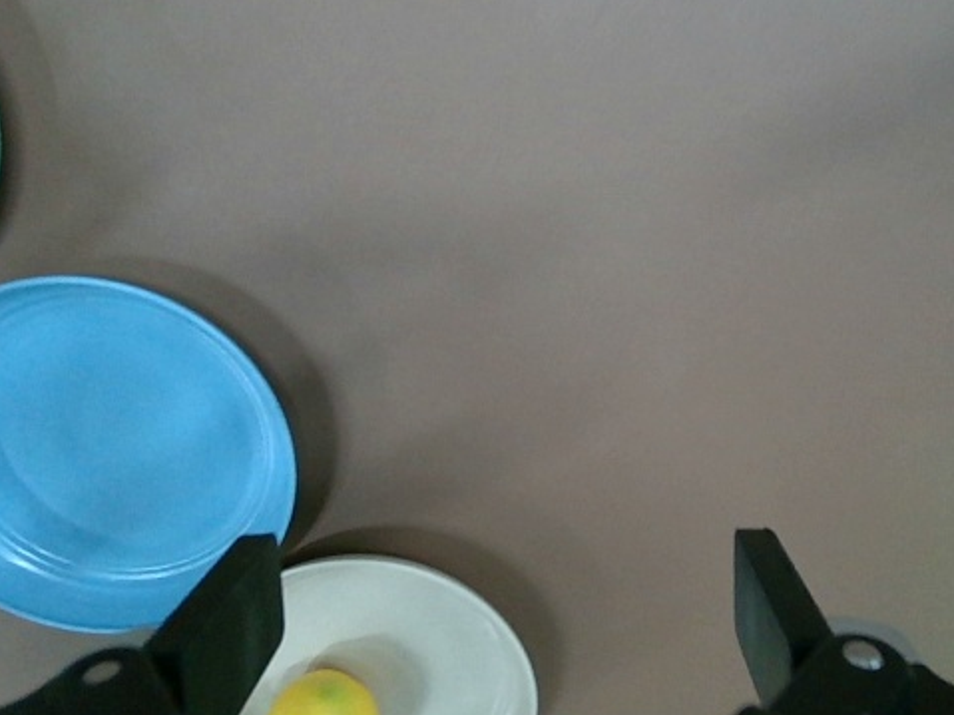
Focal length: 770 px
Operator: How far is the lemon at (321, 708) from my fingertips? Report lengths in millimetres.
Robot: 307 millimetres
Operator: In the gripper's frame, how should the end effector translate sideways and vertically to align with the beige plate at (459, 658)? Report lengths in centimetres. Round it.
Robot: 4 centimetres left and 19 centimetres down
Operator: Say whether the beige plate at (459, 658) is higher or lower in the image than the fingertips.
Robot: lower
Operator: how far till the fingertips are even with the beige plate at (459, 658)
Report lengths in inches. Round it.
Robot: 10 inches
